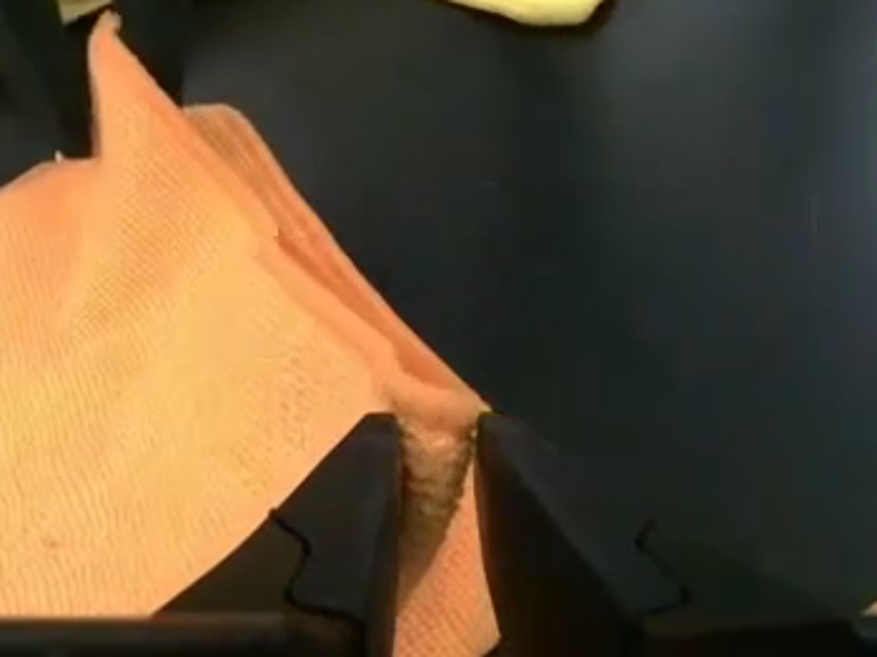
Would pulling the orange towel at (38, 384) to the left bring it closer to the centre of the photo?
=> no
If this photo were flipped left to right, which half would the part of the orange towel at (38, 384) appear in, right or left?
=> right
